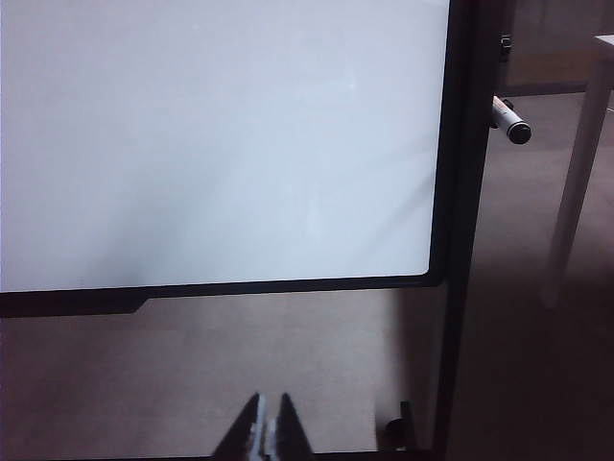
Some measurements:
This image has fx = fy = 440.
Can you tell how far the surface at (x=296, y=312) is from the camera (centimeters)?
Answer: It's 144.4 centimeters away.
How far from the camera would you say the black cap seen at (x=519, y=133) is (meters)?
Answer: Maybe 0.338 meters.
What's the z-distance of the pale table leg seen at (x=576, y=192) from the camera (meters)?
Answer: Roughly 1.104 meters.
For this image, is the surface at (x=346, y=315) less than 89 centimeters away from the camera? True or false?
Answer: False
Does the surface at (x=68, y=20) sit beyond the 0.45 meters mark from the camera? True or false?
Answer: False
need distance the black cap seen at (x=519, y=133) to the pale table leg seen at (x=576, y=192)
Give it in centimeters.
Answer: approx 91.8 centimeters
